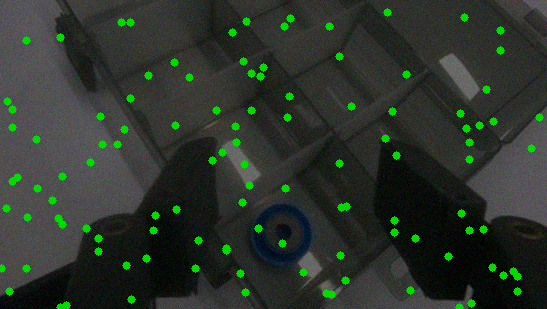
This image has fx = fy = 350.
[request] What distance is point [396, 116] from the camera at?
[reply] 0.202 metres
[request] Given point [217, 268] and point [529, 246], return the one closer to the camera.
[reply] point [529, 246]
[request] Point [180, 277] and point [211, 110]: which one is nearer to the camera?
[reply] point [180, 277]
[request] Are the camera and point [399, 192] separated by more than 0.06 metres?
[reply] yep
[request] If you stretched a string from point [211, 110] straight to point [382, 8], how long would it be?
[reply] 0.147 metres
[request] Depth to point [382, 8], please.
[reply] 0.238 metres
